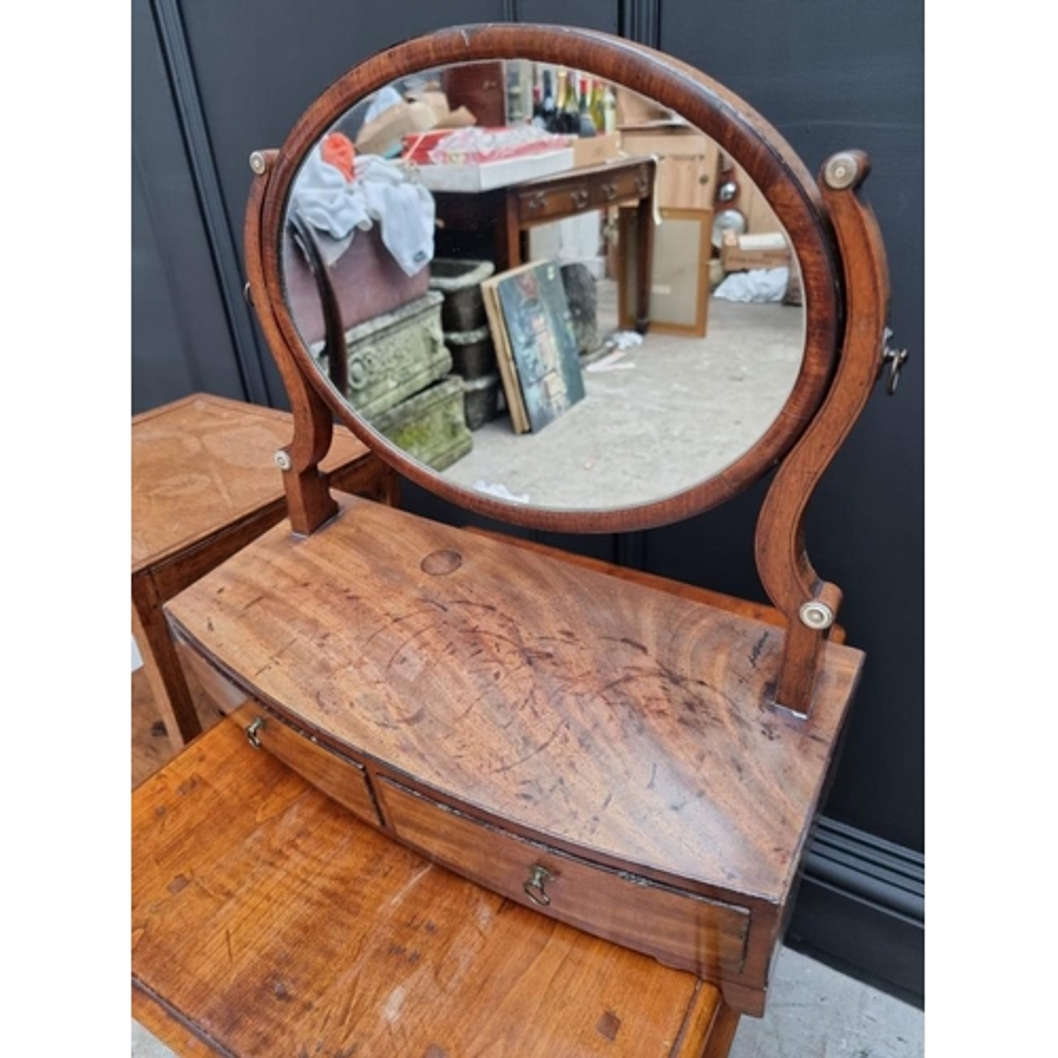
What's the real length of the curved mirror support arm at pixel column 824, row 439, longest dimension?
Approximately 34.0 cm
